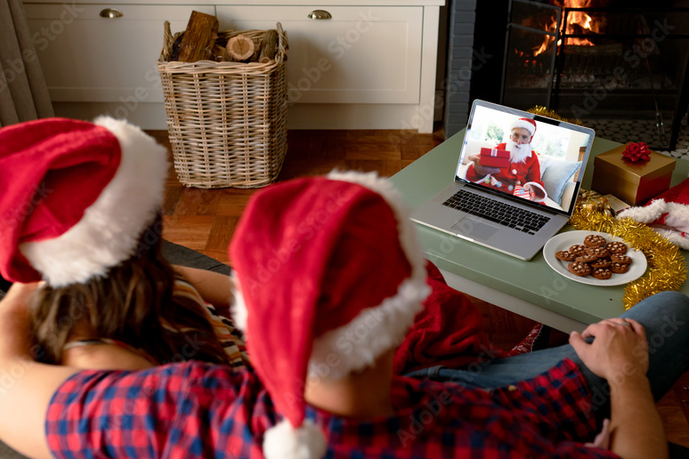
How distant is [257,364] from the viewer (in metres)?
0.64

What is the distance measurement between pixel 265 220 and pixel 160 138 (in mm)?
2665

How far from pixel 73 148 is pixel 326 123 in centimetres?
247

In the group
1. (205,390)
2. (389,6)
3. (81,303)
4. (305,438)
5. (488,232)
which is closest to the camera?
(305,438)

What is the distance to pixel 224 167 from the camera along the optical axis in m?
2.64

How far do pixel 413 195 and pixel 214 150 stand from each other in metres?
1.08

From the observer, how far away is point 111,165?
0.85 m

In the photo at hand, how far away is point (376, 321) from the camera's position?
2.11ft

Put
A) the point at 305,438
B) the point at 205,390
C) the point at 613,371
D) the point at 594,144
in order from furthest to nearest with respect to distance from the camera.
the point at 594,144, the point at 613,371, the point at 205,390, the point at 305,438

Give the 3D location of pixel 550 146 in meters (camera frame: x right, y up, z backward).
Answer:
(0.51, 0.21, -1.64)

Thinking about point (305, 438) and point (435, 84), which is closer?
point (305, 438)

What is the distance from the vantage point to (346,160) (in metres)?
2.95

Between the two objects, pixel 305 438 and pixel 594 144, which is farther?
pixel 594 144

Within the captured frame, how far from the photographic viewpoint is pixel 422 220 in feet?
5.49

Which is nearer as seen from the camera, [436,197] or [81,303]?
[81,303]

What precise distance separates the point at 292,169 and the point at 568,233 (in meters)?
1.53

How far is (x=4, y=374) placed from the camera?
84 centimetres

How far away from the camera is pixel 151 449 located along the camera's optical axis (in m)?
0.74

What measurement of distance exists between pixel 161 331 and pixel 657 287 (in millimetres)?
1010

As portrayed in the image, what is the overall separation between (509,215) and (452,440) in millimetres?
1040

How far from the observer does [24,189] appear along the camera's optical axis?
778 millimetres

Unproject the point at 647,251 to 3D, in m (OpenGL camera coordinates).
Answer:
(0.69, -0.05, -1.49)

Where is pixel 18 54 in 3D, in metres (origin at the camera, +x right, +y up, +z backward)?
(-1.30, 0.70, -2.73)
